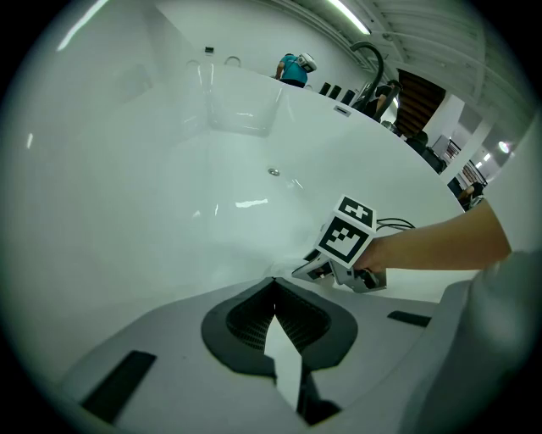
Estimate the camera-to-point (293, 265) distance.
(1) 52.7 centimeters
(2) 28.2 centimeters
(2) 28.2 centimeters
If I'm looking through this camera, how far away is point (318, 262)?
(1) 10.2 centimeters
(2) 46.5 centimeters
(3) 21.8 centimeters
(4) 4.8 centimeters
(3) 21.8 centimeters
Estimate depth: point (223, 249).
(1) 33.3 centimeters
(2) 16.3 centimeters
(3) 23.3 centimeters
(1) 33.3 centimeters
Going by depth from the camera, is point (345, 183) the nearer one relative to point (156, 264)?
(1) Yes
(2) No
(2) No
